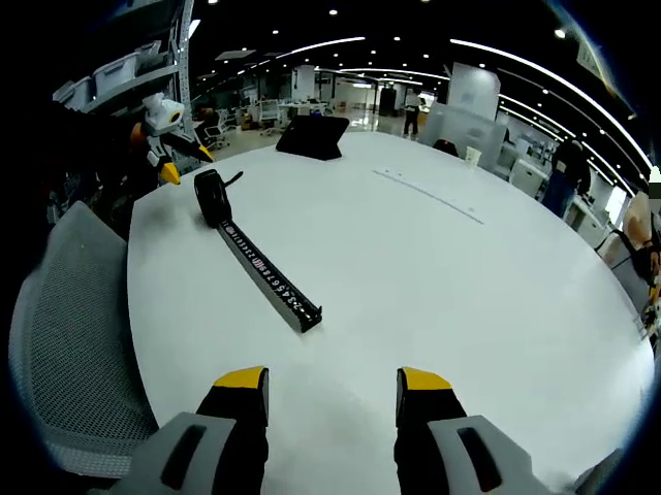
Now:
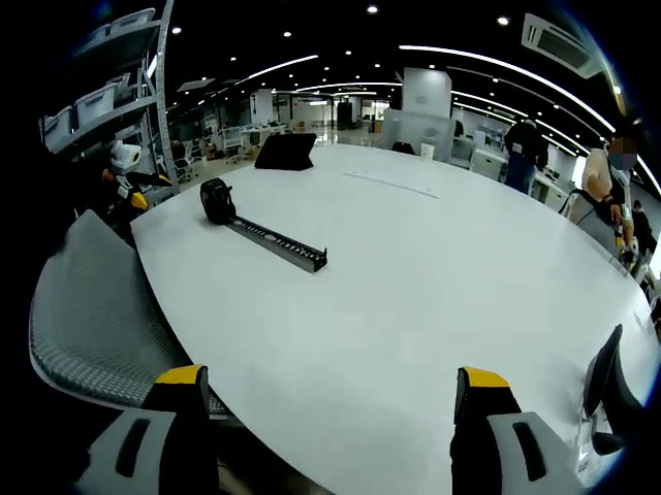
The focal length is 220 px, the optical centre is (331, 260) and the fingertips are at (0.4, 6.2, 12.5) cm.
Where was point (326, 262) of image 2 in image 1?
[320, 320]
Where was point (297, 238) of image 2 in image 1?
[290, 277]
